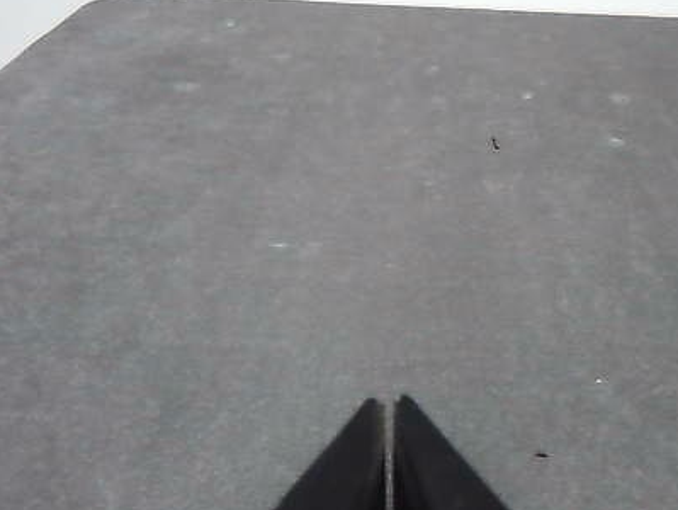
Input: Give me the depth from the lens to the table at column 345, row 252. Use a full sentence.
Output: Relative to the camera, the table at column 345, row 252 sits at a depth of 371 mm.
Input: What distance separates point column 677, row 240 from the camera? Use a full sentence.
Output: From the viewpoint of this photo, point column 677, row 240 is 379 mm away.
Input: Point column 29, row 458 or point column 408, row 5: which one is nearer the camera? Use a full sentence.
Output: In the depth comparison of point column 29, row 458 and point column 408, row 5, the closer one is point column 29, row 458.
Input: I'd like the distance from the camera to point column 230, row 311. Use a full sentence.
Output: The distance from the camera to point column 230, row 311 is 334 mm.
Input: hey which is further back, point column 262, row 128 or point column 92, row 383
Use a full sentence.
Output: Comparing point column 262, row 128 with point column 92, row 383, the object at greater depth is point column 262, row 128.
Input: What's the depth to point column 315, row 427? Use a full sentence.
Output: By my estimate, point column 315, row 427 is 278 mm from the camera.
